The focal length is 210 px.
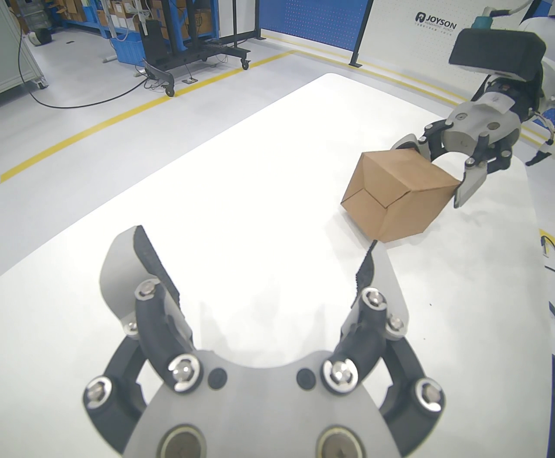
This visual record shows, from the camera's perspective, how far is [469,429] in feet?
0.550

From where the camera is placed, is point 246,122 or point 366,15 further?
point 366,15

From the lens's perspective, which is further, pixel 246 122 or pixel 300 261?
pixel 246 122

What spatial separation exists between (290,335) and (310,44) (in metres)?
3.648

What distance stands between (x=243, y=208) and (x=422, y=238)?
26.2 centimetres

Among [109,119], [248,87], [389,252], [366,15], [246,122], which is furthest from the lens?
[366,15]

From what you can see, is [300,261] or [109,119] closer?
[300,261]

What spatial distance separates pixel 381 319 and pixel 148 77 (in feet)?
8.847

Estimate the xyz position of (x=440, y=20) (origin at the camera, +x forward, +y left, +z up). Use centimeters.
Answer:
(179.3, -175.2, 211.7)

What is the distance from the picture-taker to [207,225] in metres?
0.271

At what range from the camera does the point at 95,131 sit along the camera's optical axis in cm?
143.5

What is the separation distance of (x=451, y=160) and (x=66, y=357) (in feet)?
2.232

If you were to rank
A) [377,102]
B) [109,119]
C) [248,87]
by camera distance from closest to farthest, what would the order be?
[377,102] → [109,119] → [248,87]

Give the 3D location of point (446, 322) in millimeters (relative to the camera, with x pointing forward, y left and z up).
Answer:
(227, -210, -104)

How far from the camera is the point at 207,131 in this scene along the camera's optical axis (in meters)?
1.475

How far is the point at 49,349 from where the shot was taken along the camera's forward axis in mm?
172

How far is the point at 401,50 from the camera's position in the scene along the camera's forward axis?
2.164 meters

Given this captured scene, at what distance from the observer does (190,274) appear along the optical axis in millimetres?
230

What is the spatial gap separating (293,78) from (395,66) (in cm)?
129.7

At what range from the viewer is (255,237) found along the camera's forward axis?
0.877ft

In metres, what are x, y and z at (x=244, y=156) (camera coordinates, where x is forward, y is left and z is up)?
(0.360, 0.036, 0.133)

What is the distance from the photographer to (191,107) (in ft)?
5.460

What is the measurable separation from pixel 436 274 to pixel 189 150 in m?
1.425
